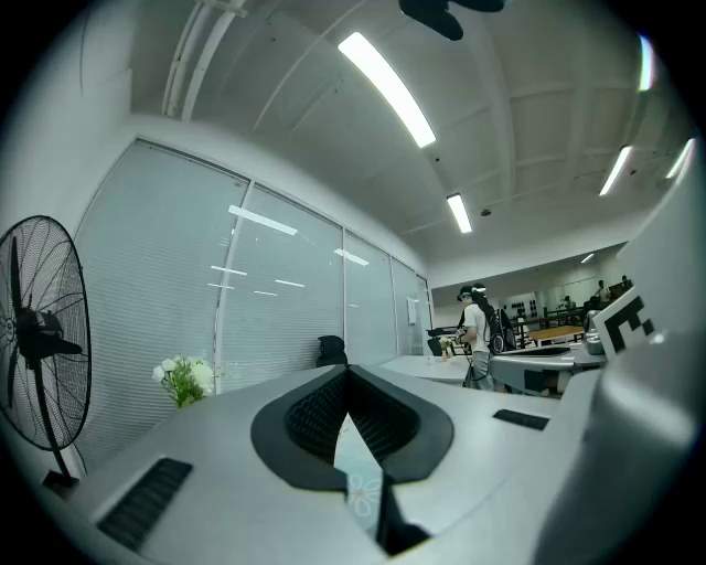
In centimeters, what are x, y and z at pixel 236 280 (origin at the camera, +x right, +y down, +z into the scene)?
(-77.2, -1.0, 100.8)

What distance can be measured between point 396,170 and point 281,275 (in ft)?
8.34

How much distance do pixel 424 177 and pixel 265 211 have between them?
275.0 centimetres

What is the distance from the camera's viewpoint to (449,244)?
4184mm

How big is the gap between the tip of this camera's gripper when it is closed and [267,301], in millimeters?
1207

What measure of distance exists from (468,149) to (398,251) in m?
2.25

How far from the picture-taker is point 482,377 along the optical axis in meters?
1.18

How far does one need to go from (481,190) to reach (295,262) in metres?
3.98

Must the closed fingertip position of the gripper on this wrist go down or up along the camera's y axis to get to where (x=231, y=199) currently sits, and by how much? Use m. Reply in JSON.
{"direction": "up", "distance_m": 0.694}

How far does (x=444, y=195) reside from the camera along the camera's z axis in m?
2.96

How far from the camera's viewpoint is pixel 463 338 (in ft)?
4.68

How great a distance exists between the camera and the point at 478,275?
142.69 inches

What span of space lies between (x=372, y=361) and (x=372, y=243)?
1615 mm

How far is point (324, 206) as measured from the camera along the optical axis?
181.3cm

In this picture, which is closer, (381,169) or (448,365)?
(448,365)

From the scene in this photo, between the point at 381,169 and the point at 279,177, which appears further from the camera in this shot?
the point at 381,169

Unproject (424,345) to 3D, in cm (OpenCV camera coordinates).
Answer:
(156.7, 135.3, 324.0)

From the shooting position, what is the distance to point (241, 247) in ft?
3.49

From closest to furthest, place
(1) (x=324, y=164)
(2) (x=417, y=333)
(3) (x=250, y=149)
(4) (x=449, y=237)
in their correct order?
(3) (x=250, y=149) → (1) (x=324, y=164) → (2) (x=417, y=333) → (4) (x=449, y=237)

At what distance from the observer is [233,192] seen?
3.477 ft

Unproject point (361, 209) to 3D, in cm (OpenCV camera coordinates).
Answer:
(16.9, -112.0, 242.0)

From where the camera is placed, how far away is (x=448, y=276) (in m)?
4.09

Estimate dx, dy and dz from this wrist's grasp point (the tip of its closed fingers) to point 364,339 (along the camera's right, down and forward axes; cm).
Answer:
(15.7, 60.3, 174.1)

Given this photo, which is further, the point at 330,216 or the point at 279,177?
the point at 330,216

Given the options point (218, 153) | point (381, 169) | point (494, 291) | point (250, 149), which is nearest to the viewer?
point (218, 153)

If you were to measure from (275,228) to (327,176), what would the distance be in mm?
1200

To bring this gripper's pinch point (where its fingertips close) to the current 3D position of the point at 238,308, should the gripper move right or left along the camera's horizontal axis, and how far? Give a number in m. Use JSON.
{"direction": "left", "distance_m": 0.750}
